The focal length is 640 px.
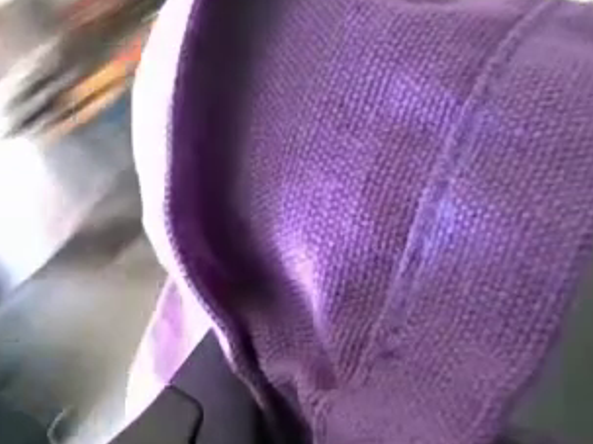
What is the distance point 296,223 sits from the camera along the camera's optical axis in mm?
76

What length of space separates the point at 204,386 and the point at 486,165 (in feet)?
0.13

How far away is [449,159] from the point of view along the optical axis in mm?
70

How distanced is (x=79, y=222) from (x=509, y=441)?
385.0 cm

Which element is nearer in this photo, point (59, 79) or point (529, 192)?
point (529, 192)

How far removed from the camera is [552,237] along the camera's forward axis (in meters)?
0.07

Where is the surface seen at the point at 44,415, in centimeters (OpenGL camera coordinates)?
(-115.9, -89.0, -278.3)

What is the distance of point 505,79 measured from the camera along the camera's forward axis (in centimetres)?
7.0

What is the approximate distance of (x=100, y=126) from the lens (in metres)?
3.73

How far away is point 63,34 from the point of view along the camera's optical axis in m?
3.60

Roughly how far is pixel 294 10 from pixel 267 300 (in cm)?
3.7

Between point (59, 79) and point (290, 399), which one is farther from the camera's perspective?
point (59, 79)

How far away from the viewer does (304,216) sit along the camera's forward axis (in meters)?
0.07

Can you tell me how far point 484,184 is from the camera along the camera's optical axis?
68 mm

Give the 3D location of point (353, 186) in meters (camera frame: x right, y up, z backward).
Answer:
(0.006, 0.004, -0.073)

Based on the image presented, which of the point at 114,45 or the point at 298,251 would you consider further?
the point at 114,45

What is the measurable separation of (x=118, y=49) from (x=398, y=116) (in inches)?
156.55

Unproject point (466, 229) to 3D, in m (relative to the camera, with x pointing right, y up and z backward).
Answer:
(0.017, -0.001, -0.068)

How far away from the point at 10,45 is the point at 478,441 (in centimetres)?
391.7

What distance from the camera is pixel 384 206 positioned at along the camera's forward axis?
0.07 metres

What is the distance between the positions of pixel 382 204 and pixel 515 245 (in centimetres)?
1.4
